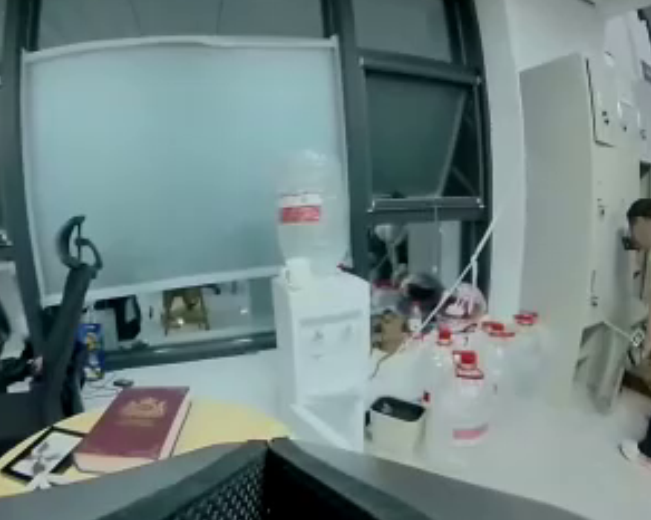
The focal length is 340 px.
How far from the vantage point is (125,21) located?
129.9cm

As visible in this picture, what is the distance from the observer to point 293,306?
43.31 inches

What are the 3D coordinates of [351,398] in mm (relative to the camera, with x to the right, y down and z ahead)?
(106, 530, 1241)

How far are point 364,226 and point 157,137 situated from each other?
1.10m

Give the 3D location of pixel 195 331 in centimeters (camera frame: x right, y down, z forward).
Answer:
(-69.8, 38.6, 169.7)

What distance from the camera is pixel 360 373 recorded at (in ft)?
4.05

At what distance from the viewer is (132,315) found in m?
1.56

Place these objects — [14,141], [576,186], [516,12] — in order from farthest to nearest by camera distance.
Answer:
[516,12], [576,186], [14,141]

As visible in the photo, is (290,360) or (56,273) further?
(56,273)

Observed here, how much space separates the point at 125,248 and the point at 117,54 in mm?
933

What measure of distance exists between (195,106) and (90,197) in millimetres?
655

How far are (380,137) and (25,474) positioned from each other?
1992 millimetres

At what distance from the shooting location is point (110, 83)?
127.1cm

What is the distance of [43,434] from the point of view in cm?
46.3

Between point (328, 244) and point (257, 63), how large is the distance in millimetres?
1043

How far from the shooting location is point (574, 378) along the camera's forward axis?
61.39 inches

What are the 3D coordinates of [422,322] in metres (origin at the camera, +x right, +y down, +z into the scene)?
(0.504, 0.319, 1.713)

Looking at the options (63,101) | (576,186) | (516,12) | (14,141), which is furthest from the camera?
(516,12)

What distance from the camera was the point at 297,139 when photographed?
1649mm

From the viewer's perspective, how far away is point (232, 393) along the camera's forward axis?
1337 mm

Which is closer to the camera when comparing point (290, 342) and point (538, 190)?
point (290, 342)

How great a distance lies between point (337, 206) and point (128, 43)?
4.129 feet

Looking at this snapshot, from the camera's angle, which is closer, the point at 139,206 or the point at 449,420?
the point at 449,420
